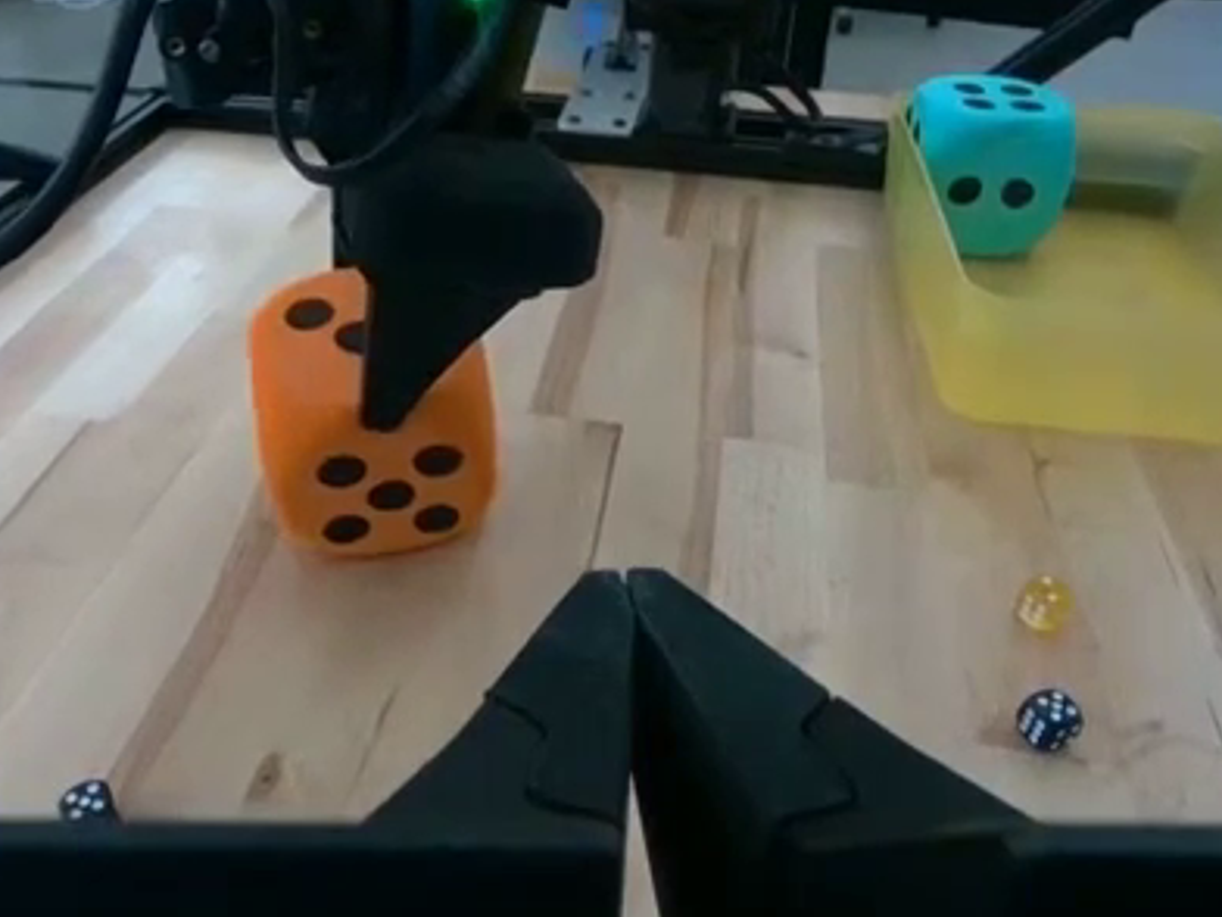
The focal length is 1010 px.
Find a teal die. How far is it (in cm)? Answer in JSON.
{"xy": [995, 123], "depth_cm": 52.4}
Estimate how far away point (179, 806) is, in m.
0.298
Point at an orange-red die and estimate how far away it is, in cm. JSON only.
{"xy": [378, 494], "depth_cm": 35.6}
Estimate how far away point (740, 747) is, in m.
0.068
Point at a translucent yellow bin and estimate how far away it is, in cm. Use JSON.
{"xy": [1195, 322], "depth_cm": 40.5}
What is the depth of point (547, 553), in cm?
38.5
